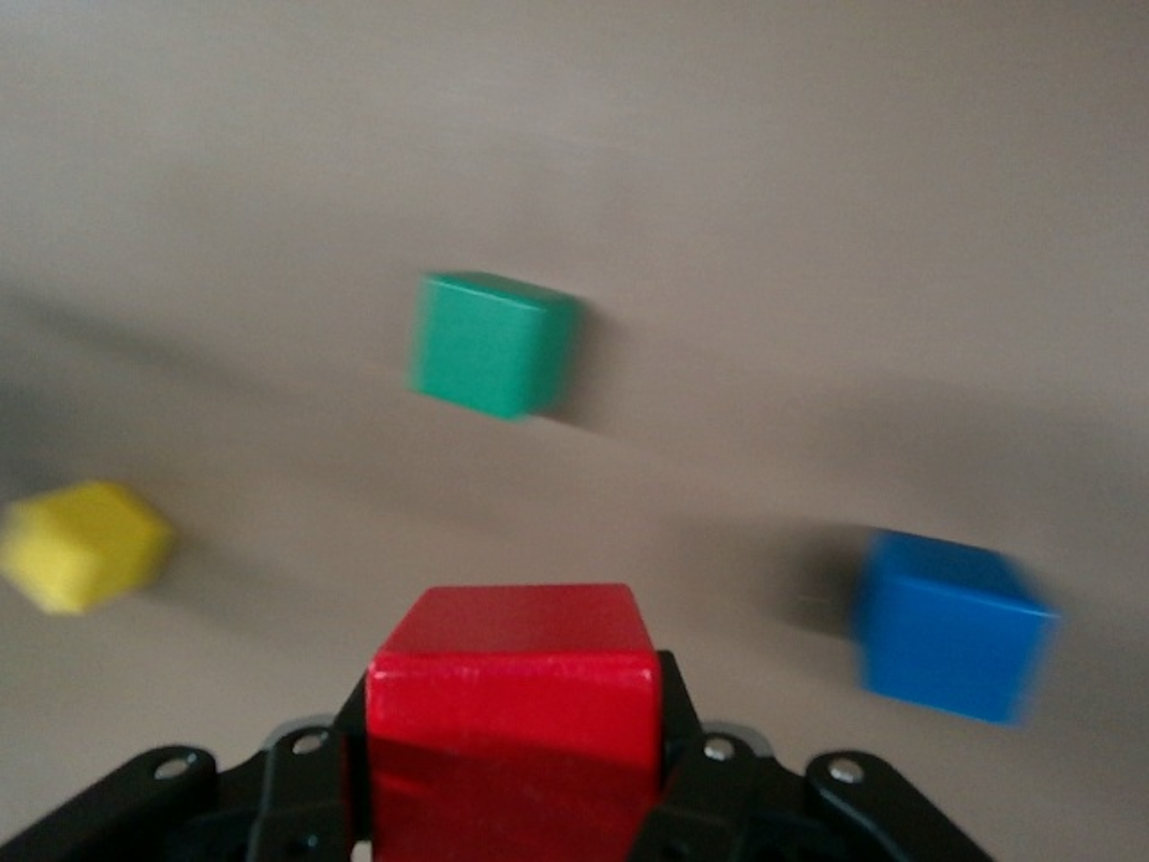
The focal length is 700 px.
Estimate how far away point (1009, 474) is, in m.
0.267
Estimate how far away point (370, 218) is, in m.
0.320
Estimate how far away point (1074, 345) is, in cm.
25.2
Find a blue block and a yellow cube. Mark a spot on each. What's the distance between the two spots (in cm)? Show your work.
Blue block: pixel (956, 633), depth ≈ 24.0 cm
Yellow cube: pixel (85, 543), depth ≈ 37.1 cm
Offset across the image ≈ 39.8 cm
Depth offset = 37.1 - 24.0 = 13.1 cm
Straight-line distance = √(offset across the image² + depth offset²) = √(39.8² + 13.1²) = 41.9 cm
